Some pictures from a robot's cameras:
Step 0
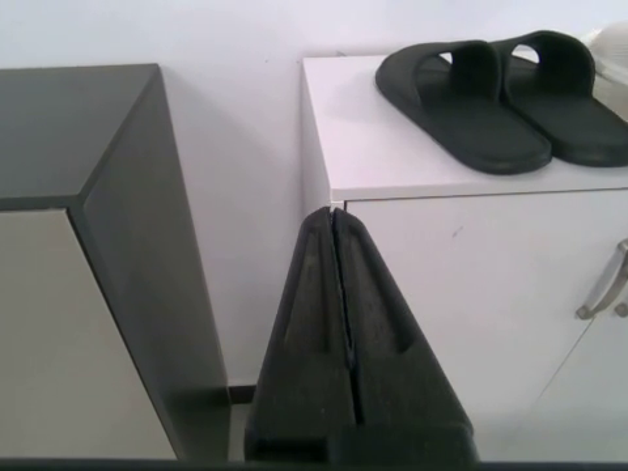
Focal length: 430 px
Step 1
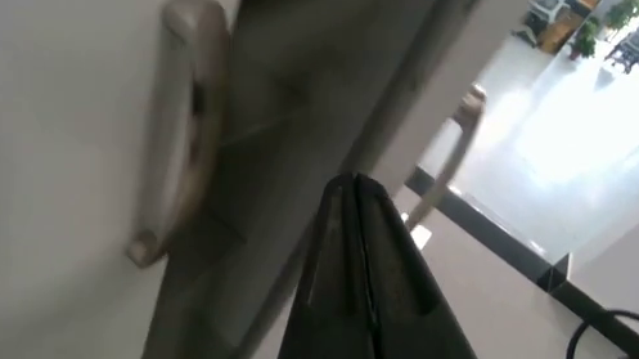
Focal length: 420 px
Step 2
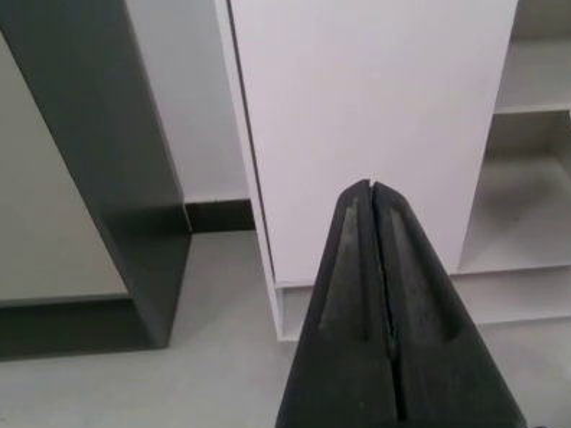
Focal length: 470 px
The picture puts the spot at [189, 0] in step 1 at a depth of 9.7 cm.
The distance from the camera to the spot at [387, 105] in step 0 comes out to 38.0 cm.
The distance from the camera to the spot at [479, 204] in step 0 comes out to 30.0 cm.
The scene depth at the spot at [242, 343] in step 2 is 70.0 cm.
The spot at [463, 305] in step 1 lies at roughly 112.5 cm from the camera.
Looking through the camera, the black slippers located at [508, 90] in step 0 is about 36.2 cm away.
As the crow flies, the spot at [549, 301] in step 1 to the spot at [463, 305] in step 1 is 36.6 cm.
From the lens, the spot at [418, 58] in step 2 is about 41.2 cm away.
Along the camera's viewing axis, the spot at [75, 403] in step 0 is 42.1 cm out.
